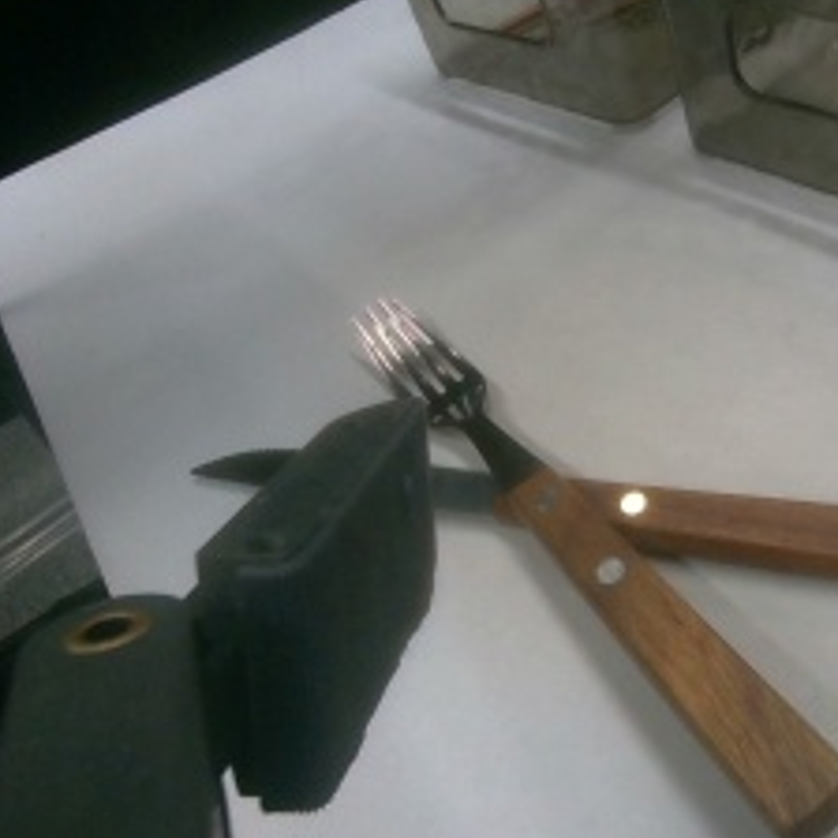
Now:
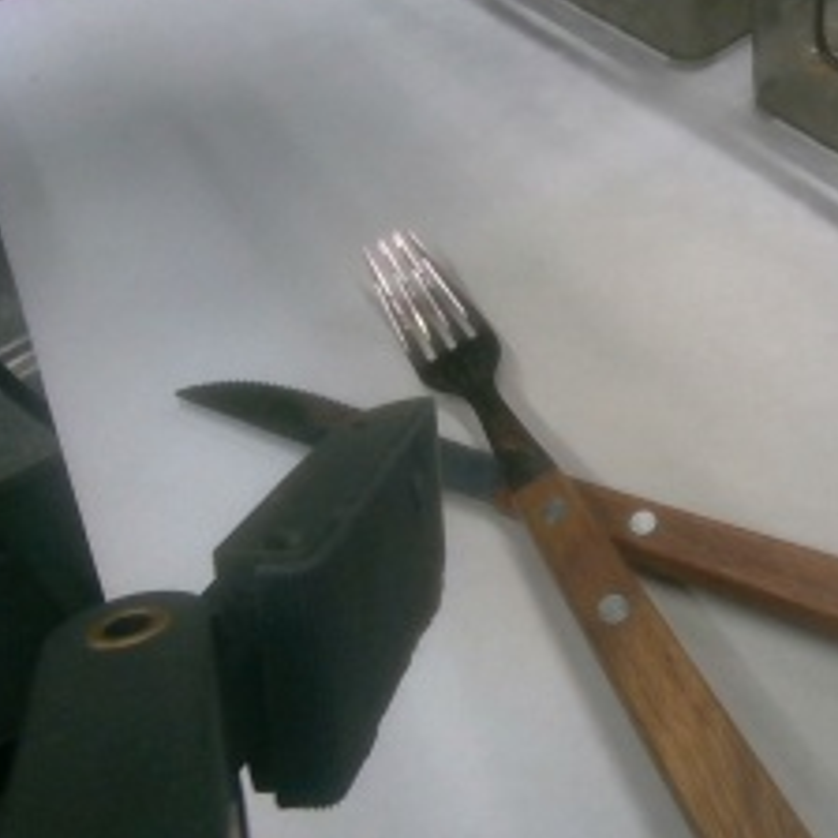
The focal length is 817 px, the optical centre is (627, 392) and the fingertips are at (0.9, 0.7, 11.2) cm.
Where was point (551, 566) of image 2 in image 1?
[550, 549]
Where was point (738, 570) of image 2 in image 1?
[726, 529]
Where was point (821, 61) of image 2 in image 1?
[741, 95]
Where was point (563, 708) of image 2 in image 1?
[578, 685]
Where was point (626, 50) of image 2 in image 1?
[573, 125]
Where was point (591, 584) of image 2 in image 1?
[587, 554]
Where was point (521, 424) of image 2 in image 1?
[514, 440]
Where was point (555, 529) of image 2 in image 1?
[549, 514]
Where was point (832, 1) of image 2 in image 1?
[744, 48]
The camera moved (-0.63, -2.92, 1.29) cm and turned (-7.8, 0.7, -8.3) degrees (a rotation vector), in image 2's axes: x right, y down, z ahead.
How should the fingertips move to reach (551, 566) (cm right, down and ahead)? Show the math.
Same point in image 1: (550, 549)
Lens distortion: small
With the camera's turn undone = (550, 549) rotated by (7.8, -0.7, 8.3) degrees = (528, 423)
Shift in y = 423 - 566 = -143 px
Pixels from centre = 423 - 392 = 31 px
Depth = (focal length · move down - pixels from centre · move ahead) / shift = (817 · (-2.92) - 31 · 1.29) / (-143) = (-2385.64 - 39.99) / (-143) = -2425.63 / (-143) = 17.0 cm
Right of the camera = (x - centre x) · depth / focal length = (551 - 627) · 17.0 / 817 = -1.6 cm
Down from the camera = (y - centre y) · depth / focal length = (566 - 392) · 17.0 / 817 = 3.6 cm
From the fingertips = (right, down, depth) - fingertips = (-1.6, 3.6, 17.0) - (0.9, 0.7, 11.2) = (-2.5, 2.9, 5.8) cm
Would closing now pinch that exact spot? no
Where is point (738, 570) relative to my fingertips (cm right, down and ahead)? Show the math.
Same point in image 1: (726, 529)
Lens distortion: small
With the camera's turn undone = (726, 529) rotated by (7.8, -0.7, 8.3) degrees = (702, 429)
Shift in y = 429 - 570 = -141 px
Pixels from centre = 429 - 392 = 37 px
Depth = (focal length · move down - pixels from centre · move ahead) / shift = (817 · (-2.92) - 37 · 1.29) / (-141) = (-2385.64 - 47.73) / (-141) = -2433.37 / (-141) = 17.3 cm
Right of the camera = (x - centre x) · depth / focal length = (738 - 627) · 17.3 / 817 = 2.4 cm
Down from the camera = (y - centre y) · depth / focal length = (570 - 392) · 17.3 / 817 = 3.8 cm
From the fingertips = (right, down, depth) - fingertips = (2.4, 3.8, 17.3) - (0.9, 0.7, 11.2) = (1.5, 3.1, 6.1) cm
Would closing now pinch that exact spot? no
